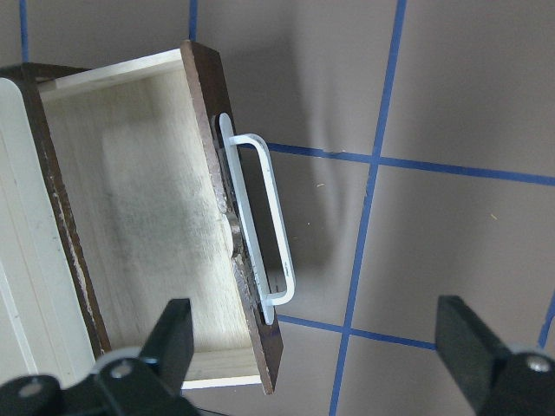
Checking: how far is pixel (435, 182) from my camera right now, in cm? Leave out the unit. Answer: 47.0
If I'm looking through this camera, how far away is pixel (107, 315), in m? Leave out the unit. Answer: 0.430
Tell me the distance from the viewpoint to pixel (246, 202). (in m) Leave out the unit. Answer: 0.364
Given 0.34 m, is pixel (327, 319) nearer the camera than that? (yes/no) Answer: No
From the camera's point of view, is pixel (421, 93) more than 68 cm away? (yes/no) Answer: No
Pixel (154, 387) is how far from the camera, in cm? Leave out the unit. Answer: 9.1
